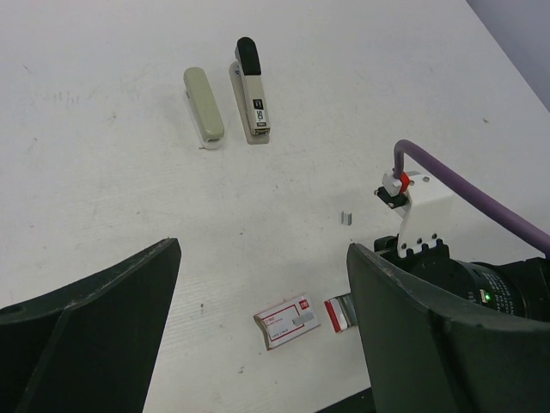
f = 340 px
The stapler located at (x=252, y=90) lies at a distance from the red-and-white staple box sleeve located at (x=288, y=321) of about 304 millimetres.
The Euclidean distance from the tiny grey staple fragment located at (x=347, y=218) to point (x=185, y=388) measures 285 millimetres.
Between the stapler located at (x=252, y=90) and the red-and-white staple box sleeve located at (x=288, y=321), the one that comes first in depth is the red-and-white staple box sleeve.
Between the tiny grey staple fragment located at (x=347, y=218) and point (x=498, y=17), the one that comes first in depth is the tiny grey staple fragment located at (x=347, y=218).
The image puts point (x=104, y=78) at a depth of 466 millimetres.
